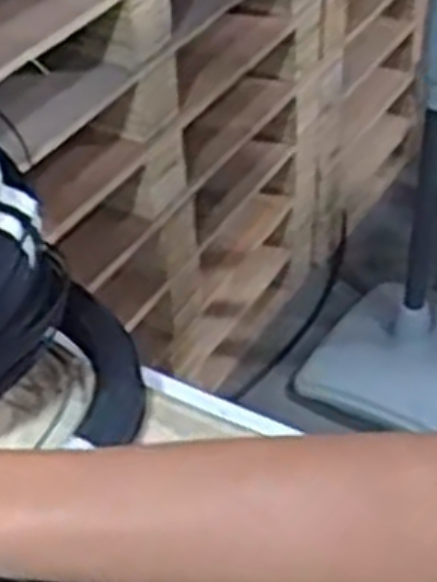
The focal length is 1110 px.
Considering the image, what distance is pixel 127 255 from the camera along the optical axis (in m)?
1.662

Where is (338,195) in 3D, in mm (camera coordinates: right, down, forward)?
(252, -201, 2335)

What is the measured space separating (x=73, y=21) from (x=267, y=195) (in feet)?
2.687

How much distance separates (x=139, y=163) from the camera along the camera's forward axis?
1.574 metres

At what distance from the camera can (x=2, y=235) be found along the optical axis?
826mm

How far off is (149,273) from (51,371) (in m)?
0.763

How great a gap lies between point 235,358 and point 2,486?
1.823 metres

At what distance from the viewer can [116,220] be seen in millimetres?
1618

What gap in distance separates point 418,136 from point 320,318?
20.81 inches

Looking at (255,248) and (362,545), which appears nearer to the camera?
(362,545)

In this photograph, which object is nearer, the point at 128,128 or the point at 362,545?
the point at 362,545

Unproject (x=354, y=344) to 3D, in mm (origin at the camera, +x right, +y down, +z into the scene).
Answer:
(249, 98, 2021)

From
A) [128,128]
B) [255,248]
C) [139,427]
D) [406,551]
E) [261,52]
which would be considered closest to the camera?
[406,551]

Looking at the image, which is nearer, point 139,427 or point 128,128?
point 139,427

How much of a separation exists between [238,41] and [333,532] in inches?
59.01

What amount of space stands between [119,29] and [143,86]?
0.099 meters

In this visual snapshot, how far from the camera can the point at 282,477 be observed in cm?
38.9

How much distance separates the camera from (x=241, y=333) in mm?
2196

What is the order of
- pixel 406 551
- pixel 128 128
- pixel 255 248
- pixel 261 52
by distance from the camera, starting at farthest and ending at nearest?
pixel 255 248 → pixel 261 52 → pixel 128 128 → pixel 406 551

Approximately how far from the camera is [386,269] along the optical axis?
2.429m

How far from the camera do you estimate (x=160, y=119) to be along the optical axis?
1574mm

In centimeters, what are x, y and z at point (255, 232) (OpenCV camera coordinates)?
(7.1, -11.0, 211.5)

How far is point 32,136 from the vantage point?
146.3cm
